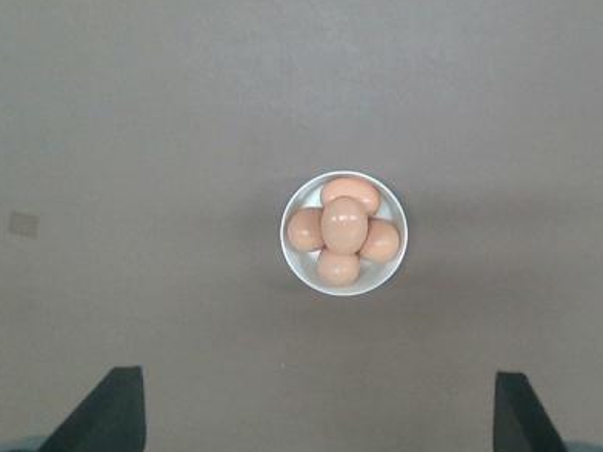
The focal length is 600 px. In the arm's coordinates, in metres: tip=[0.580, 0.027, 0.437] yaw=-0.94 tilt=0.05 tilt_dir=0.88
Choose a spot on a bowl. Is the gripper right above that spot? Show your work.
Bowl: at (383, 272)
Going straight down, the gripper lands at: (353, 203)
Error right in the image: about 0.029 m
Error up in the image: about -0.068 m
Image right, in the arm's axes = (cos(yaw), sin(yaw)) = (cos(-0.94), sin(-0.94)) = (0.590, -0.808)
Image up, in the arm's axes = (-sin(yaw), cos(yaw)) = (0.808, 0.590)
Move = error right * image right + error up * image up = 0.029 * (0.590, -0.808) + (-0.068) * (0.808, 0.590) = (-0.038, -0.064) m
Target = tip + move = (0.580, 0.027) + (-0.038, -0.064) = (0.542, -0.037) m
Distance to move = sqrt((-0.038)^2 + (-0.064)^2) = 0.074 m
Lined up (within 0.02 m)? 0.074 >= 0.02, so no
